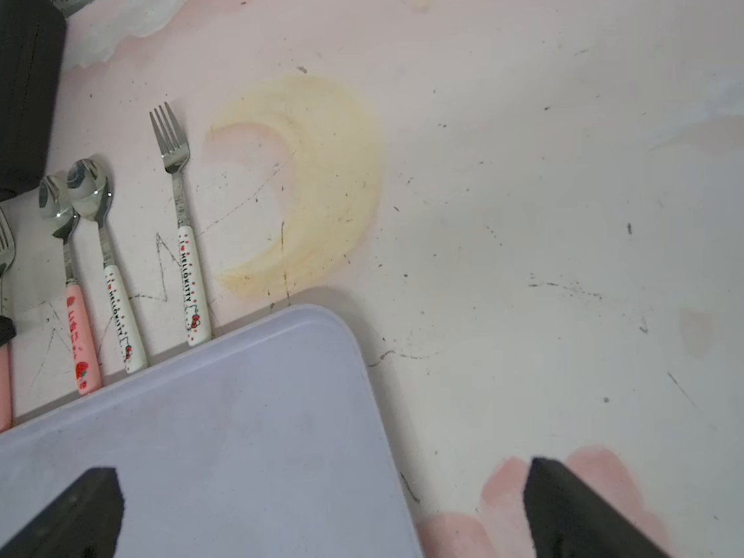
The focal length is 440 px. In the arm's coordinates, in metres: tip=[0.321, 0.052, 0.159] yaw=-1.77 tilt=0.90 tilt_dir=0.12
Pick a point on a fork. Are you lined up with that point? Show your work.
Fork: at (172, 142)
Going straight down, the gripper lands at: (425, 453)
Offset right in the picture ~ -0.182 m
Offset up in the picture ~ 0.205 m
Picture right, in the arm's axes = (cos(yaw), sin(yaw)) = (cos(-1.77), sin(-1.77)) = (-0.198, -0.980)
Picture up, in the arm's axes = (-sin(yaw), cos(yaw)) = (0.980, -0.198)
Move = offset right * picture right + offset up * picture up = -0.182 * (-0.198, -0.980) + 0.205 * (0.980, -0.198) = (0.237, 0.138) m
Goal = tip + move = (0.321, 0.052) + (0.237, 0.138) = (0.558, 0.190) m
Distance to move = sqrt(0.237**2 + 0.138**2) = 0.274 m
Lined up (within 0.02 m)? 0.274 >= 0.02, so no
